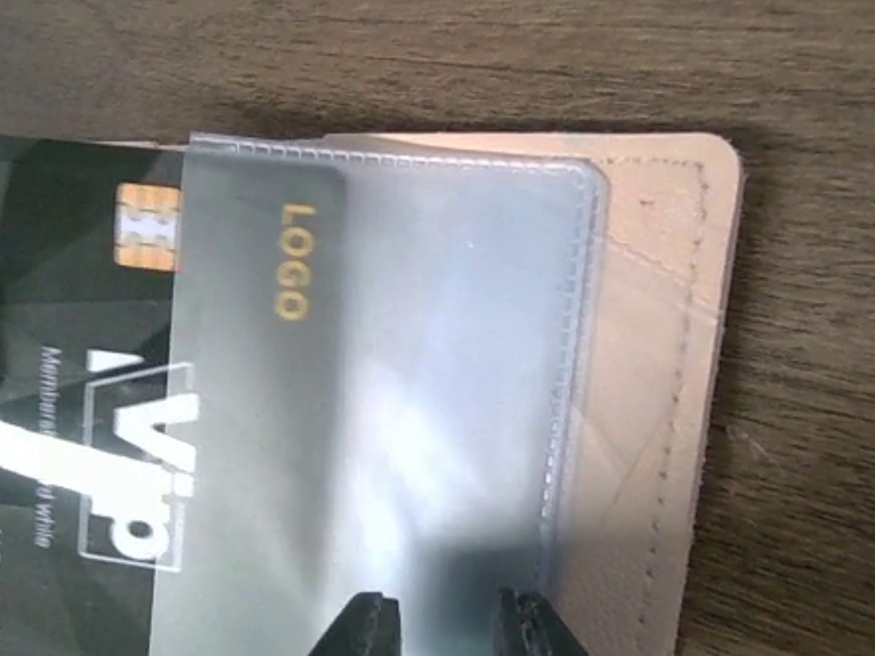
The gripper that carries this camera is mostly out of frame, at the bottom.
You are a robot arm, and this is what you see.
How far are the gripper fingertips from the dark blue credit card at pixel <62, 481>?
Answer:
Measured from the fingertips, the dark blue credit card at pixel <62, 481> is 5.9 cm away.
